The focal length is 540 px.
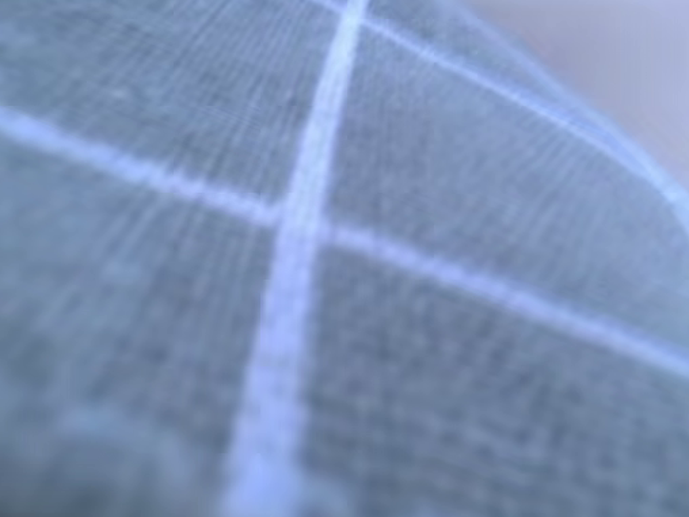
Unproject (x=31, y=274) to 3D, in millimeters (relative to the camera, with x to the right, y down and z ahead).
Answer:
(-31, 2, 52)

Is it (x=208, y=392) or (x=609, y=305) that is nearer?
(x=208, y=392)

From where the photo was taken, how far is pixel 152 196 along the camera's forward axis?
63 mm

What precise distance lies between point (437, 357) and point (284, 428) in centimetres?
1.9

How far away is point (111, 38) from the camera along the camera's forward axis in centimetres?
7.5

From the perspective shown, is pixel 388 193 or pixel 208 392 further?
pixel 388 193

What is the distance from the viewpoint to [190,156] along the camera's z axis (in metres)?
0.069

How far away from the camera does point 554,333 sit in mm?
68

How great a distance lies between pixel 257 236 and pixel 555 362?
0.126ft

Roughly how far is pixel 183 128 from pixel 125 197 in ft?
0.049

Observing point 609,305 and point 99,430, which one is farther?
point 609,305

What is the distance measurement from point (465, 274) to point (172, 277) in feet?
0.118

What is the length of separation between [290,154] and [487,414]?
0.042 meters

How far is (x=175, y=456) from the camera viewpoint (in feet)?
0.145

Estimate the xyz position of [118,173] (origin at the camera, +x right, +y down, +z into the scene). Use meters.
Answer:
(-0.027, -0.010, 0.064)

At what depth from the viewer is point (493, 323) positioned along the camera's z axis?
65 millimetres

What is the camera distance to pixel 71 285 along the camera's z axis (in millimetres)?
52

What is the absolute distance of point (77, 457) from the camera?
1.69 inches

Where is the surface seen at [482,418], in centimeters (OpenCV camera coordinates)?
(1.4, 1.7, 5.5)

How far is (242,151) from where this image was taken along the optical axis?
0.235ft
